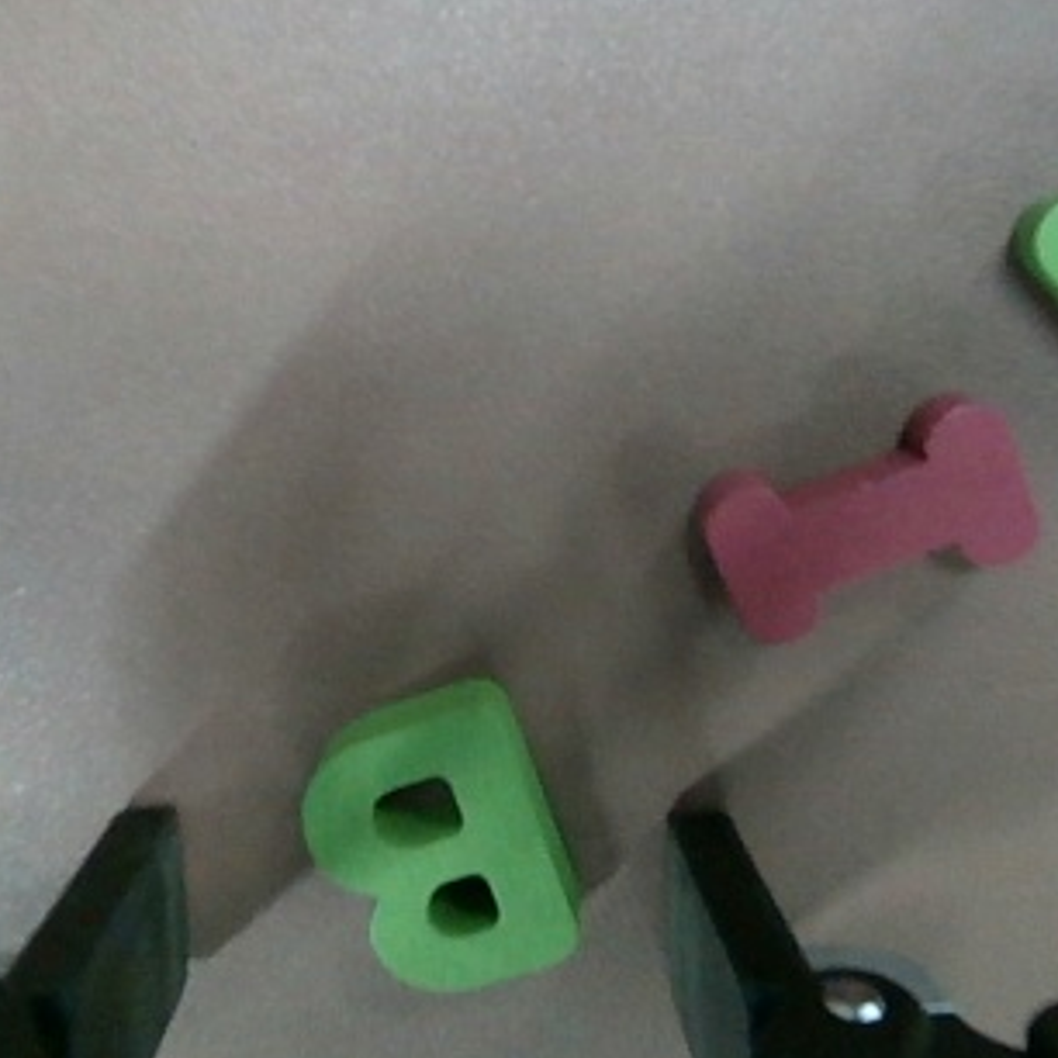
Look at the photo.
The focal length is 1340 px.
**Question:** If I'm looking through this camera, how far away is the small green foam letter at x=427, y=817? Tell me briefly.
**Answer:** It's roughly 14.8 cm from the lens.

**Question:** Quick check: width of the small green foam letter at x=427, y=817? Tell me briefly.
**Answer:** Close to 2.4 cm.

